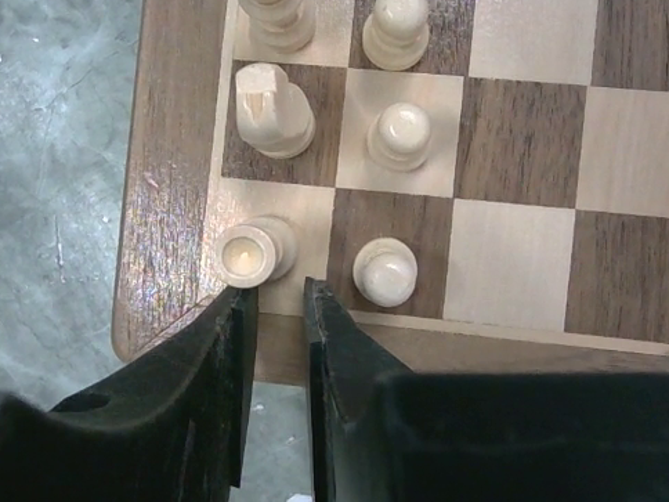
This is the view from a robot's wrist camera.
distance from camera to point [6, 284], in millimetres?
182 millimetres

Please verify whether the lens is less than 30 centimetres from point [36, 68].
Yes

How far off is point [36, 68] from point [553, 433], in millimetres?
190 millimetres

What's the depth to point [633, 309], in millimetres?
152 millimetres

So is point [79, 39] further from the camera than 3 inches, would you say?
Yes

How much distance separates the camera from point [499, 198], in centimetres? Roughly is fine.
15 centimetres

